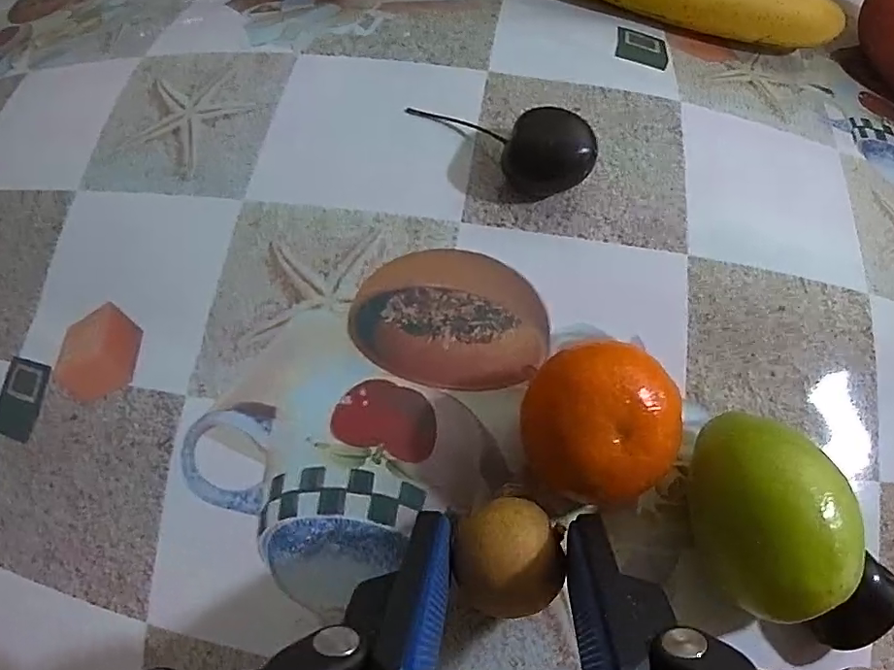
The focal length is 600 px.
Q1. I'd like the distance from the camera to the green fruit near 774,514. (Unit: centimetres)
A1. Looks like 11.1 cm.

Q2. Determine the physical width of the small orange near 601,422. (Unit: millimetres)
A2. Approximately 34 mm.

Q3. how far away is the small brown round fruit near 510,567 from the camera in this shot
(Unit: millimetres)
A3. Around 113 mm.

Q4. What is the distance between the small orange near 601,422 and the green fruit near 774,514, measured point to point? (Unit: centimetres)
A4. Around 4.2 cm.

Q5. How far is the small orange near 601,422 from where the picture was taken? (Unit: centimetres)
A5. I'd say 11.7 cm.

